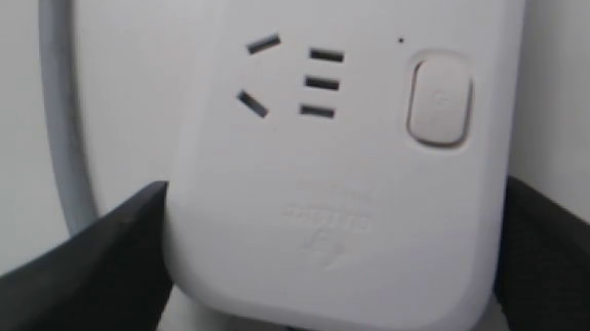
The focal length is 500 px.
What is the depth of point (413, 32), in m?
0.106
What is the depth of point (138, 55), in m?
0.148
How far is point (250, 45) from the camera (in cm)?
10.8
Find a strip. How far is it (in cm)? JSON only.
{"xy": [339, 187], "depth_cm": 10.2}
